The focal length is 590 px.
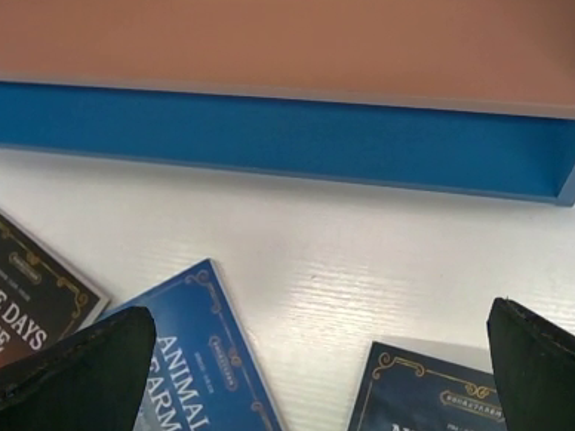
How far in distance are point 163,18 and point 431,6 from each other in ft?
0.450

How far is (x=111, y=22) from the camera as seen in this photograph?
0.322 meters

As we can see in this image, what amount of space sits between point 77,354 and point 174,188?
0.343 m

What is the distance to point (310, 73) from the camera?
0.280 m

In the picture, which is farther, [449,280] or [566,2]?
[449,280]

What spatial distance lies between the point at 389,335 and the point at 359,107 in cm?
16.1

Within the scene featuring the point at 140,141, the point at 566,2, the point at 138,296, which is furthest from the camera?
the point at 140,141

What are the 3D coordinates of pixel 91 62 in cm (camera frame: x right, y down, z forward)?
(-10.2, -8.0, 31.9)

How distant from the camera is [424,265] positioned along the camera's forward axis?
379 mm

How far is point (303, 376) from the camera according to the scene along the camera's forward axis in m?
0.381

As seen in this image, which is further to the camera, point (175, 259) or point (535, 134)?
point (175, 259)

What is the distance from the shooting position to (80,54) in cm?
32.2

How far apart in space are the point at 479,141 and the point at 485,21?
0.437ft

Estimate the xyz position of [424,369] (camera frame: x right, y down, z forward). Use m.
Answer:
(0.081, 0.091, 0.334)

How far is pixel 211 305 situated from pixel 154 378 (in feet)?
0.204

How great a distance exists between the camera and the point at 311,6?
0.289m

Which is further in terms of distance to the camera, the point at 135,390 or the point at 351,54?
the point at 351,54

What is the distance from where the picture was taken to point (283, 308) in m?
0.398

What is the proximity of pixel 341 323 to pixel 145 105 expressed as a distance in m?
0.227

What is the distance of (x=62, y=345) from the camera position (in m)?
0.116

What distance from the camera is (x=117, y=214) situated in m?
0.455

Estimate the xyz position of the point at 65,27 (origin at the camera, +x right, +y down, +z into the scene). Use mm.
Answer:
(-119, -101, 330)

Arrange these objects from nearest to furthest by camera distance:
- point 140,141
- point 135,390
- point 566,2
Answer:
point 135,390, point 566,2, point 140,141
